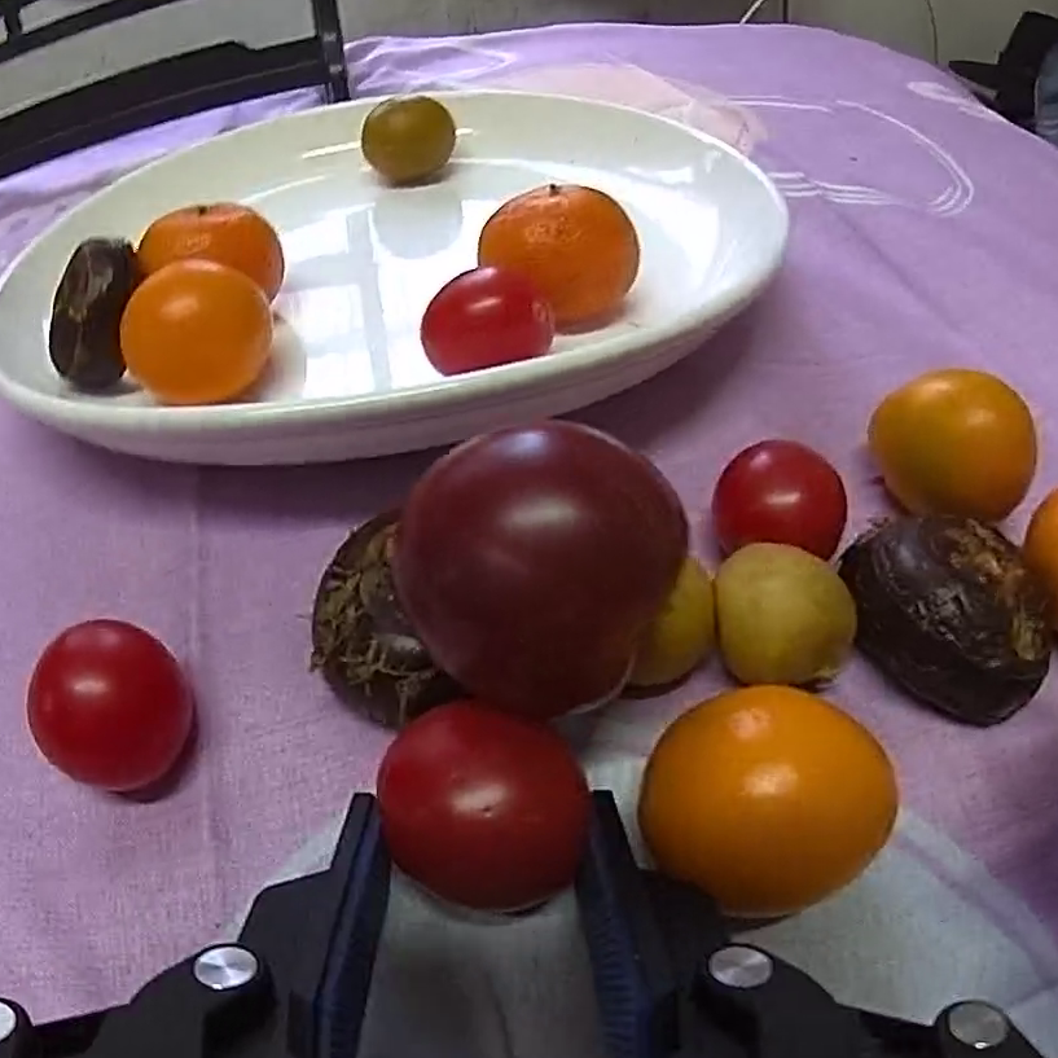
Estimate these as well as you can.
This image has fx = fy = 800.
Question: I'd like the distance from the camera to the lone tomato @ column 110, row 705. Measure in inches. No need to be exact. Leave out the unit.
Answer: 5

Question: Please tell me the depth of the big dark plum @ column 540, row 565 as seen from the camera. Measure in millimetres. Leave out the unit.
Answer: 98

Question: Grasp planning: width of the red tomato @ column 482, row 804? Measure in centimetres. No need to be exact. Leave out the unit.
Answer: 3

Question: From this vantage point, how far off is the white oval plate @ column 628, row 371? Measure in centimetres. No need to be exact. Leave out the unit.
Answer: 16

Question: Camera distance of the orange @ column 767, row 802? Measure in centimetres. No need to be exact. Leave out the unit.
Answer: 10

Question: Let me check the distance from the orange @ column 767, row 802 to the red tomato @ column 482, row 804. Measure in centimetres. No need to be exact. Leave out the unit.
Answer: 4

